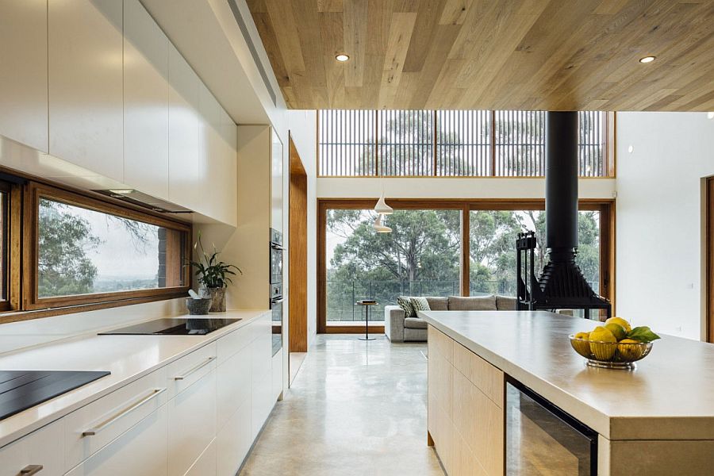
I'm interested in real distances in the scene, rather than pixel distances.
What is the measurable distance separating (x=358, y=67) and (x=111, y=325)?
7.25 feet

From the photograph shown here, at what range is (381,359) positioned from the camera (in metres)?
6.17

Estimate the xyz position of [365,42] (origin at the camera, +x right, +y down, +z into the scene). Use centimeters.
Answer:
(5, -117, 297)

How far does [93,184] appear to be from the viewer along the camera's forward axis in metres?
1.92

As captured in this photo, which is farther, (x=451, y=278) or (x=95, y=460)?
(x=451, y=278)

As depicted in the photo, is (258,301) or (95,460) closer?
(95,460)

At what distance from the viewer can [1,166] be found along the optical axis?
70.1 inches

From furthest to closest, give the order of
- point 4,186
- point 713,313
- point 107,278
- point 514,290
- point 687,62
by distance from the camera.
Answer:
point 514,290
point 713,313
point 687,62
point 107,278
point 4,186

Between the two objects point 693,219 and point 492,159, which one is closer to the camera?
point 693,219

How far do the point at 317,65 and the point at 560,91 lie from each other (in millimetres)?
1905

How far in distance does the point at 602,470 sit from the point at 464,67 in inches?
112

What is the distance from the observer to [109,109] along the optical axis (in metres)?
1.75

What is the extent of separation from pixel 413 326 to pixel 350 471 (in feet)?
15.5

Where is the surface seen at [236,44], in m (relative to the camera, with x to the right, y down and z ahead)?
(-0.61, -0.98, 2.51)

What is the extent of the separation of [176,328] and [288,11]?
1.76 m

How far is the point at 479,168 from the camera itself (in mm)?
8711

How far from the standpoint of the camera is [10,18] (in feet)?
4.01

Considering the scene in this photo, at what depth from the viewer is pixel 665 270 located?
23.7ft

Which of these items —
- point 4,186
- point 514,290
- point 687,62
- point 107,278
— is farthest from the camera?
point 514,290

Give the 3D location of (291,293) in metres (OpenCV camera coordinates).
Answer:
(-0.88, 0.75, 6.63)

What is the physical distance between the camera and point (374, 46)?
9.93ft

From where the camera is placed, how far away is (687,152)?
6789 mm

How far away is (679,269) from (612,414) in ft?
23.2
